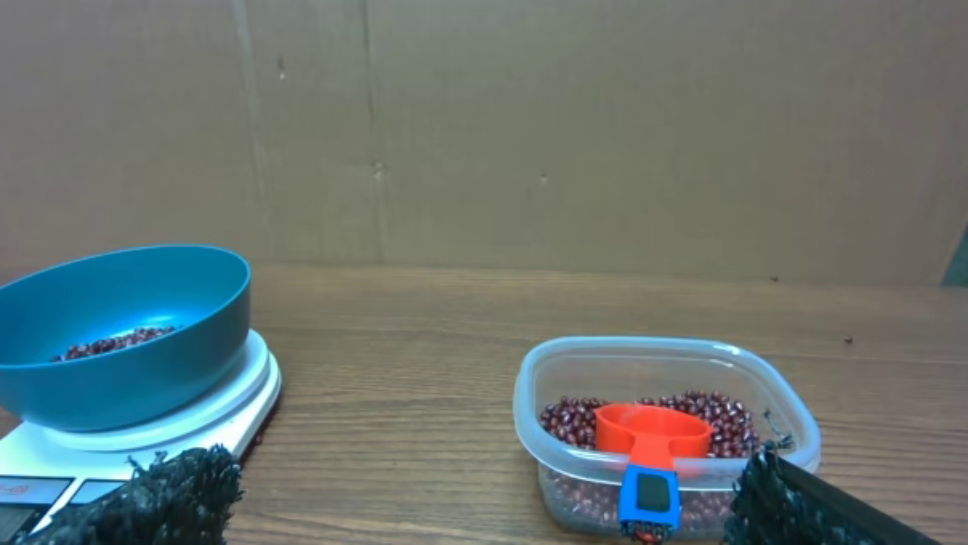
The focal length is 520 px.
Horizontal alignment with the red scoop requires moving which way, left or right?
right

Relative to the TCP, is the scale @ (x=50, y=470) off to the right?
no

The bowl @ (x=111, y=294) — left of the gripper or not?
yes

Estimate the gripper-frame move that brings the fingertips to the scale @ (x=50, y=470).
left: 26.4 cm / down: 15.8 cm / forward: 16.2 cm

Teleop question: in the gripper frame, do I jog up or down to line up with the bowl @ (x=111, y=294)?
down

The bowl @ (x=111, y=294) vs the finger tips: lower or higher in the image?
higher

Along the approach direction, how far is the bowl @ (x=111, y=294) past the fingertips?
29.0 cm

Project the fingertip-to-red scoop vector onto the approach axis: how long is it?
13.6 cm

